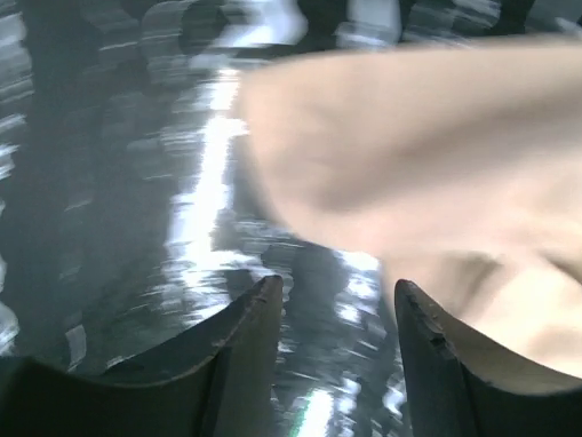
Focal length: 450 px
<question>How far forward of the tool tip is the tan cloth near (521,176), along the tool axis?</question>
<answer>4.2 inches</answer>
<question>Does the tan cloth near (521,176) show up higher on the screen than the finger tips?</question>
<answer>yes</answer>
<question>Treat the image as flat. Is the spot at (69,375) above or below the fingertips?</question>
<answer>below</answer>
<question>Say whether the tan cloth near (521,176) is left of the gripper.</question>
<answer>no</answer>
